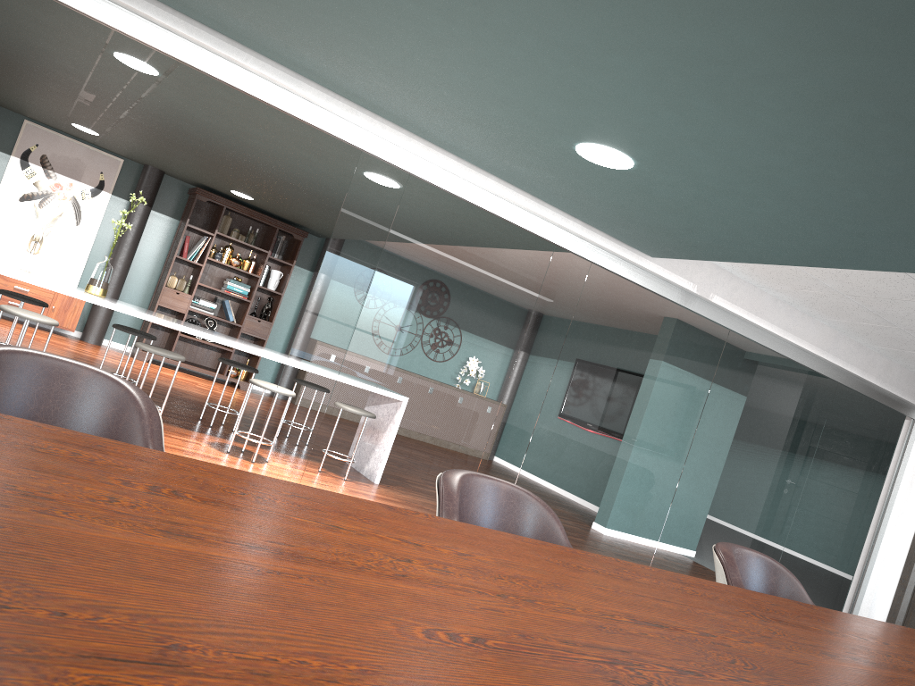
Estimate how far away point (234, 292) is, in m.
9.159
